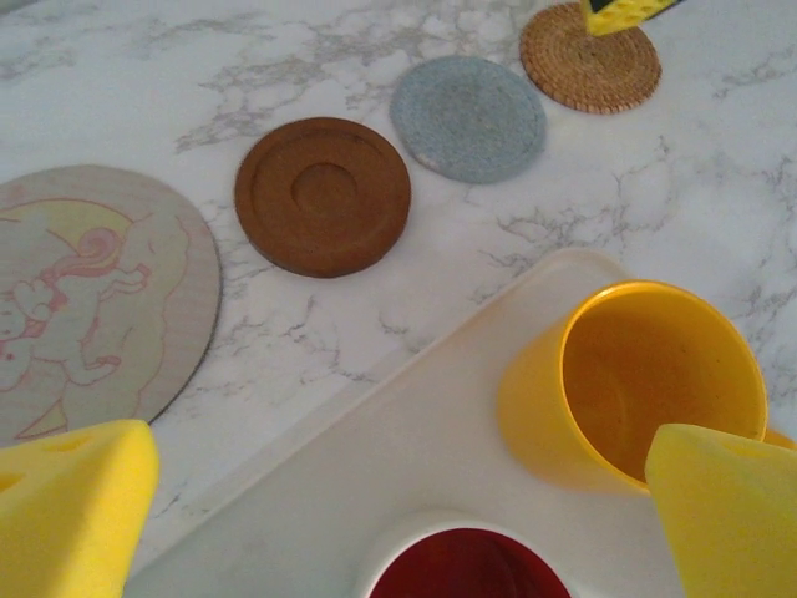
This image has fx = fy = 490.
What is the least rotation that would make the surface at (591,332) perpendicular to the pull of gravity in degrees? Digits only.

86

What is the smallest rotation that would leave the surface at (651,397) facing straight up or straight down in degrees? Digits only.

90

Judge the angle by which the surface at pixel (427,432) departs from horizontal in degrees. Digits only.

1

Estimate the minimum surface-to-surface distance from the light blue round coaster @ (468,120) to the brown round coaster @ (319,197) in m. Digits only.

0.013

